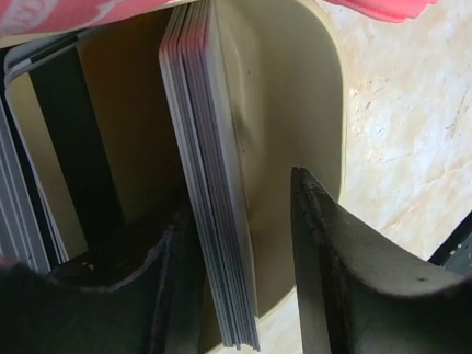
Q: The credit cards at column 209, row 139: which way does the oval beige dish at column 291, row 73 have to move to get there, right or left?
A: left
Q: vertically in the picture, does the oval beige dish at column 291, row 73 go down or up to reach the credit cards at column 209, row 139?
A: down
